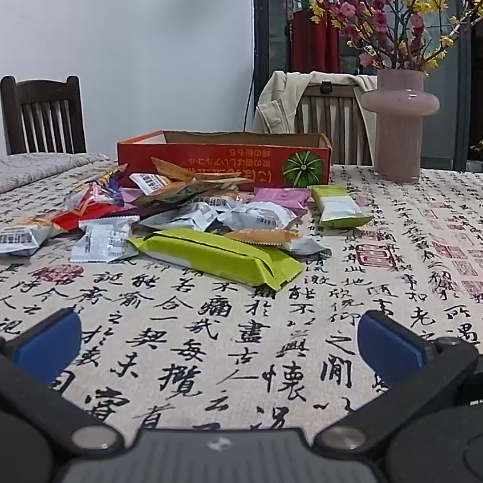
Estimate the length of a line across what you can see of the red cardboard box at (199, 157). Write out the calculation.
Actual size ~ 32.0 cm
Edges: (117, 156), (330, 161)
Size in the image = sqrt((330 - 117)**2 + (161 - 156)**2) = 213 px
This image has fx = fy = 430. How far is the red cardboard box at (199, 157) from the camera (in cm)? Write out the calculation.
Depth = focal length * actual size / size in the image = 430 * 32.0 / 213 = 64.6 cm
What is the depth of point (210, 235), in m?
0.365
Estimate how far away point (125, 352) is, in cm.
23.2
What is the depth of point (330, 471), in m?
0.049
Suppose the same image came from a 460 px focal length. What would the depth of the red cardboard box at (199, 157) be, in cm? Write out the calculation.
Depth = focal length * actual size / size in the image = 460 * 32.0 / 213 = 69.1 cm
